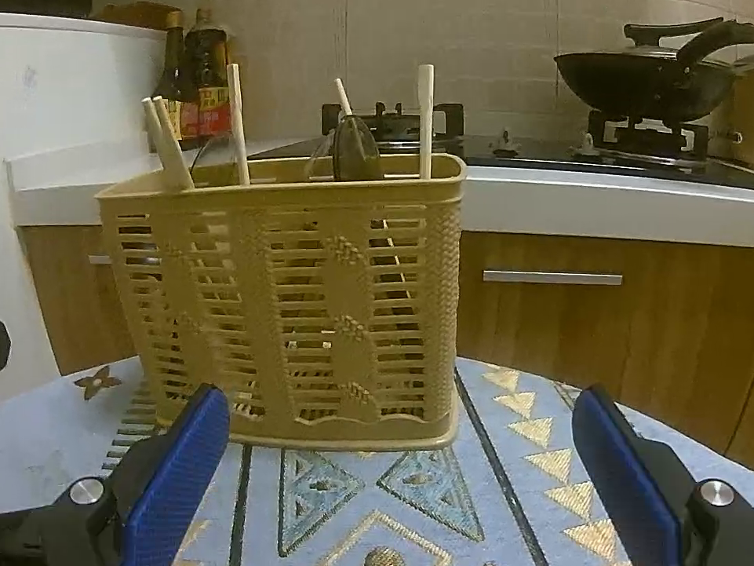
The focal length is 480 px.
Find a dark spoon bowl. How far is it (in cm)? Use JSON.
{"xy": [355, 145], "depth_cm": 21.1}
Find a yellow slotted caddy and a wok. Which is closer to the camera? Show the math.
Yellow slotted caddy: at (289, 307), depth: about 22.3 cm
Wok: at (650, 71), depth: about 57.0 cm
Compare the depths: 22.3 < 57.0
Answer: yellow slotted caddy
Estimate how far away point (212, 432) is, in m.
0.104
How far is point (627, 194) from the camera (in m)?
0.424
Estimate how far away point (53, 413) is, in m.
0.265
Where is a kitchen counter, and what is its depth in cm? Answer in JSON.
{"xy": [680, 213], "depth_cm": 42.4}
